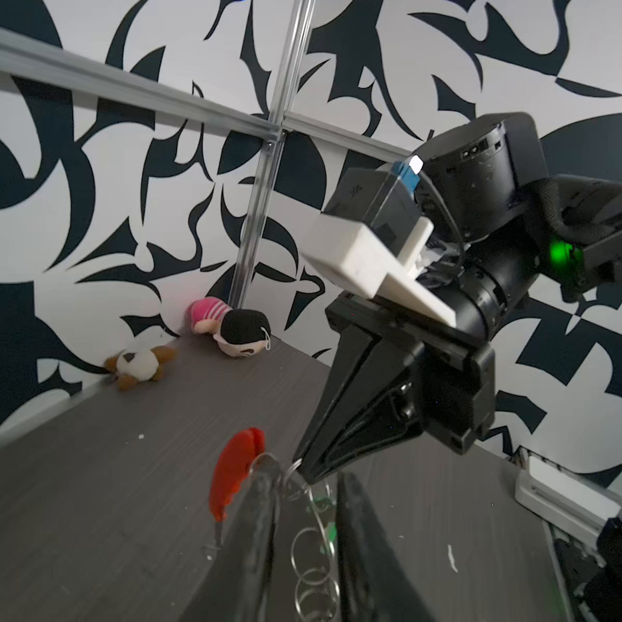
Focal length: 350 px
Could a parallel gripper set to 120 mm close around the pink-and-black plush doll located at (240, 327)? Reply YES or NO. YES
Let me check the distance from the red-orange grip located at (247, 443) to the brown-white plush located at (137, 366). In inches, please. 16.2 in
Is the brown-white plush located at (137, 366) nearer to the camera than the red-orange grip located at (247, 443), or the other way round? The red-orange grip
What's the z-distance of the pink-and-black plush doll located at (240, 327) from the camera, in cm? 68.2 cm
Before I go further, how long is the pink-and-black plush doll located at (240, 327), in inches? 6.8 in
